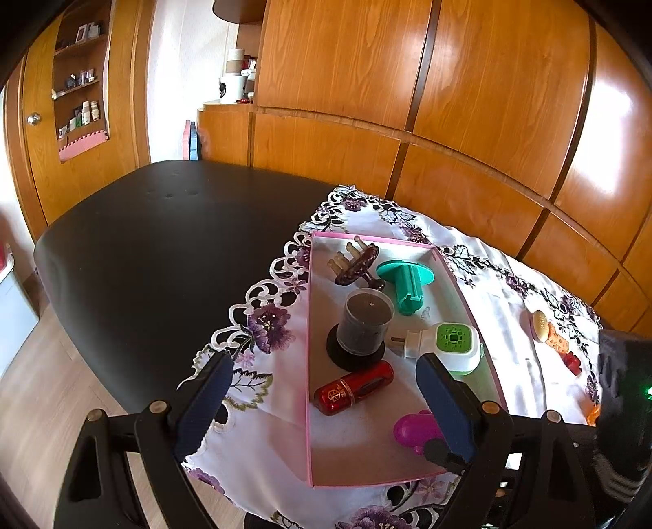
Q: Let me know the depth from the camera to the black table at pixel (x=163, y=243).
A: I'd estimate 13.0in.
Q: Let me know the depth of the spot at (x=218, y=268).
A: I'd estimate 12.1in.
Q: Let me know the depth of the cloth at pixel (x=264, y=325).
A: I'd estimate 9.9in.
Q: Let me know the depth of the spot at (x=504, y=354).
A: I'd estimate 10.4in.
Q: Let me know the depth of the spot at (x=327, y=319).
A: I'd estimate 10.5in.
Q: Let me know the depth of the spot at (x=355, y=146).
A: I'd estimate 19.9in.
